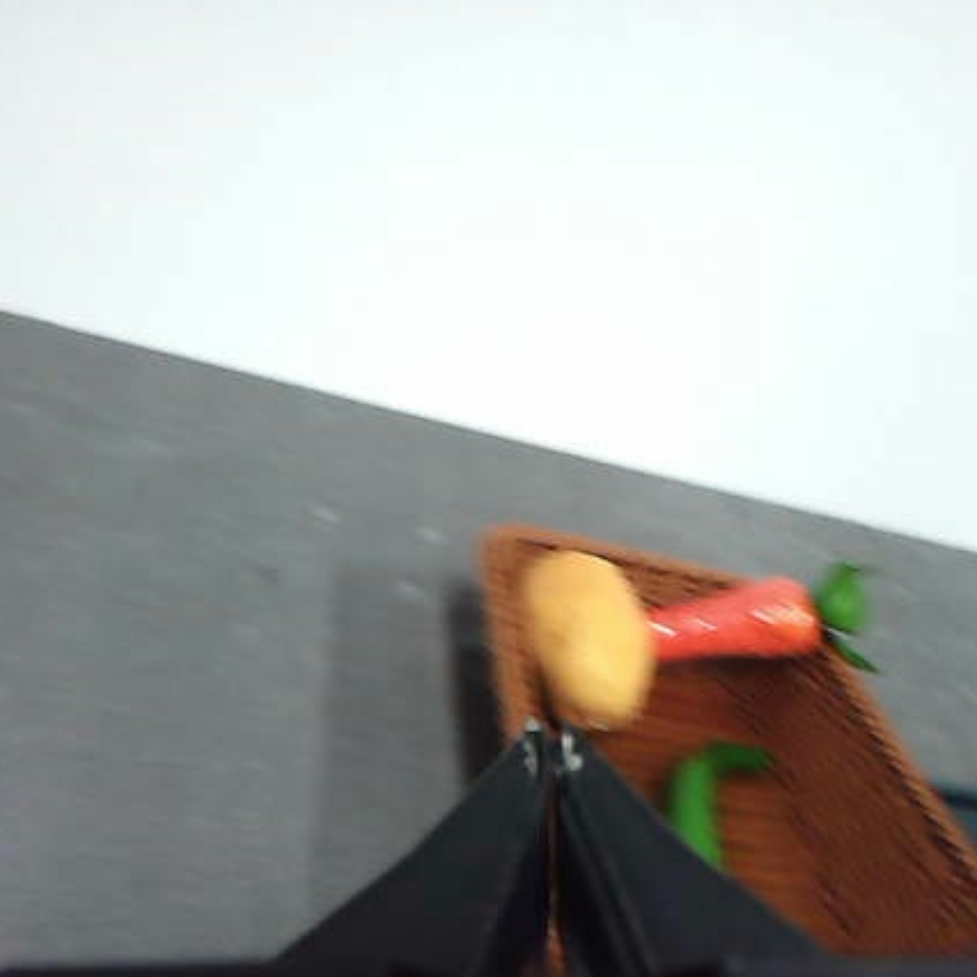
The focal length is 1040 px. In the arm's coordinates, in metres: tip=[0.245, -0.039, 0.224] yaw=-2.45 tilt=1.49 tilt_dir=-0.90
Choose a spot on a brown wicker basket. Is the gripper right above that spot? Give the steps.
Brown wicker basket: pixel (842, 838)
Where the gripper would land: below the image
Gap right in the image ≈ 0.197 m
Gap up in the image ≈ 0.258 m
Image right, in the arm's axes = (cos(yaw), sin(yaw)) = (cos(-2.45), sin(-2.45)) = (-0.770, -0.638)
Image up, in the arm's axes = (-sin(yaw), cos(yaw)) = (0.638, -0.770)
Move = gap right × image right + gap up × image up = 0.197 × (-0.770, -0.638) + 0.258 × (0.638, -0.770) = (0.013, -0.324) m
Goal = tip + move = (0.245, -0.039) + (0.013, -0.324) = (0.258, -0.363) m
Length of the move = √(0.013² + (-0.324)²) = 0.324 m
Lined up (within 0.02 m)? 0.324 ≥ 0.02, so no
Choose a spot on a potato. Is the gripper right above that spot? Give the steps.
Potato: pixel (592, 647)
Where the gripper would land: below the image
Gap right in the image ≈ 0.065 m
Gap up in the image ≈ 0.287 m
Image right, in the arm's axes = (cos(yaw), sin(yaw)) = (cos(-2.45), sin(-2.45)) = (-0.770, -0.638)
Image up, in the arm's axes = (-sin(yaw), cos(yaw)) = (0.638, -0.770)
Move = gap right × image right + gap up × image up = 0.065 × (-0.770, -0.638) + 0.287 × (0.638, -0.770) = (0.133, -0.262) m
Goal = tip + move = (0.245, -0.039) + (0.133, -0.262) = (0.378, -0.301) m
Length of the move = √(0.133² + (-0.262)²) = 0.294 m
Lined up (within 0.02 m)? 0.294 ≥ 0.02, so no
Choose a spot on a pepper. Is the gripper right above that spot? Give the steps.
Pepper: pixel (696, 778)
Where the gripper would land: below the image
Gap right in the image ≈ 0.123 m
Gap up in the image ≈ 0.259 m
Image right, in the arm's axes = (cos(yaw), sin(yaw)) = (cos(-2.45), sin(-2.45)) = (-0.770, -0.638)
Image up, in the arm's axes = (-sin(yaw), cos(yaw)) = (0.638, -0.770)
Move = gap right × image right + gap up × image up = 0.123 × (-0.770, -0.638) + 0.259 × (0.638, -0.770) = (0.071, -0.278) m
Goal = tip + move = (0.245, -0.039) + (0.071, -0.278) = (0.316, -0.317) m
Length of the move = √(0.071² + (-0.278)²) = 0.287 m
Lined up (within 0.02 m)? 0.287 ≥ 0.02, so no
